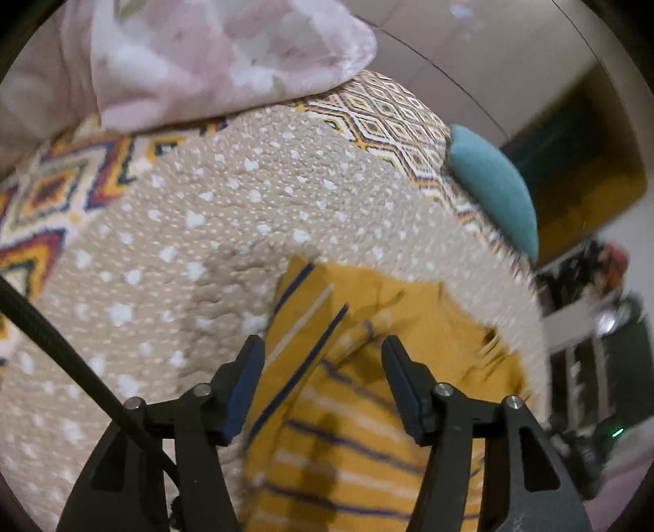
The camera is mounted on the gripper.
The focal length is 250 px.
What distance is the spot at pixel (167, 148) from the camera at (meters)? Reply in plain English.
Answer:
The depth of the spot at pixel (167, 148) is 0.203 meters.
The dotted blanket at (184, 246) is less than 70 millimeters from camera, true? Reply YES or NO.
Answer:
NO
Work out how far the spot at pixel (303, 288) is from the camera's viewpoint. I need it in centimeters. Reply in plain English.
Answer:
The range from the camera to the spot at pixel (303, 288) is 18.1 centimeters.
